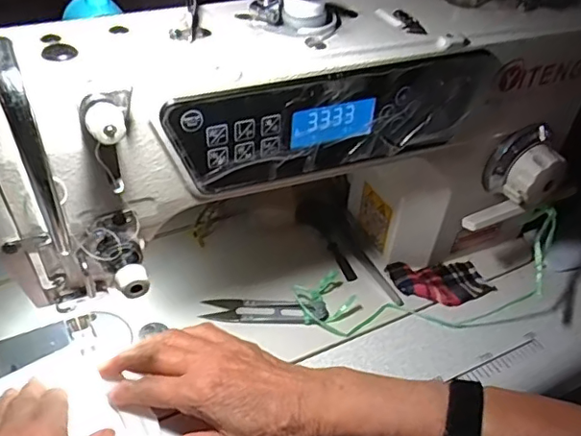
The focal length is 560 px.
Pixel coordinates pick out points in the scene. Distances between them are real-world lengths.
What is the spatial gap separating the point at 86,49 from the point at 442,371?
31.9 cm

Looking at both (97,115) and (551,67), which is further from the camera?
(551,67)

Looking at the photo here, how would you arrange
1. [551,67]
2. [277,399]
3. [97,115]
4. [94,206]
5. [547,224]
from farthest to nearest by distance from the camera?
[547,224] > [551,67] > [277,399] > [94,206] > [97,115]

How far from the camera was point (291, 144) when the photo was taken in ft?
1.103

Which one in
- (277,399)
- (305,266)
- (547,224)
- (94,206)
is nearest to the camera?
(94,206)

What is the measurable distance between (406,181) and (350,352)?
0.139m

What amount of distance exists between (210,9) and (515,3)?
19.8cm

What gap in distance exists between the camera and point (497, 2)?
1.270 ft

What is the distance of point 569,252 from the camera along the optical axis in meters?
0.504

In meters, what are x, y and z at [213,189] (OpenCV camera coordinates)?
(-0.044, -0.015, 0.330)

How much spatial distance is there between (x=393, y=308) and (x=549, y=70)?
21.1 cm

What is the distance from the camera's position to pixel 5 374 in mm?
397

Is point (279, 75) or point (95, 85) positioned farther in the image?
point (279, 75)

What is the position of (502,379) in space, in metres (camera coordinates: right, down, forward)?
(0.163, 0.124, 0.409)

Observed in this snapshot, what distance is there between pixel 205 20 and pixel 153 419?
0.830 feet

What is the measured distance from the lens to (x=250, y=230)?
1.671 ft

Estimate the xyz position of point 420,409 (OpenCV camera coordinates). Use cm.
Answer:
(8.0, 11.8, 32.8)

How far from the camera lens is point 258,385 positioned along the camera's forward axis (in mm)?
349

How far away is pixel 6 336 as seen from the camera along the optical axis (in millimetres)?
422

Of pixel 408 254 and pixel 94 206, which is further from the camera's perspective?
pixel 408 254

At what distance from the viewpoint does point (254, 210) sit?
0.516 metres

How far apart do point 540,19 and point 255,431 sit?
0.324 meters

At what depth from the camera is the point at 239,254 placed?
1.641 feet
